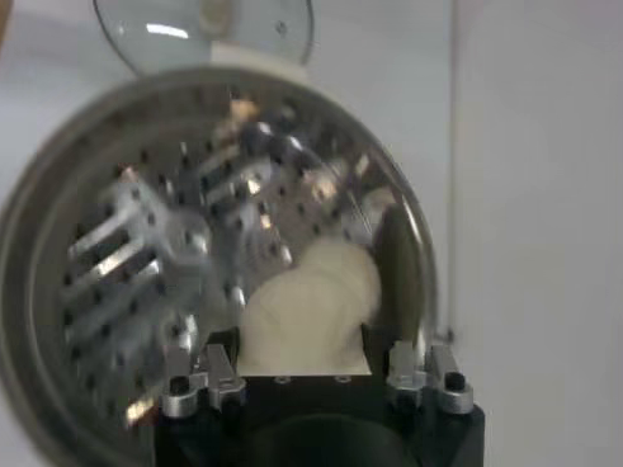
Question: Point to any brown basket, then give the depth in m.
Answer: The camera can't see the brown basket from here.

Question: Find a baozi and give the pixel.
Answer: [306, 317]

